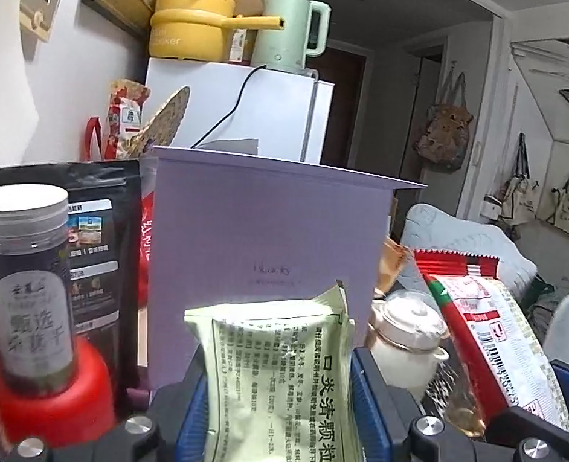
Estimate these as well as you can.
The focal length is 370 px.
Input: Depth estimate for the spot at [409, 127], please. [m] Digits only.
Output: 3.029
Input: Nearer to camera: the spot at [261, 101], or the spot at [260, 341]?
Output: spot at [260, 341]
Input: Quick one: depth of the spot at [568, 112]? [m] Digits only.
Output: 1.821
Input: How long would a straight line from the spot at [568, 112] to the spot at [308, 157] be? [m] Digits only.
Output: 2.048
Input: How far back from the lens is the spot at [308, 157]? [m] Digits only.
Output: 1.025
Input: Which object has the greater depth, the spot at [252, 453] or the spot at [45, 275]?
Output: spot at [45, 275]
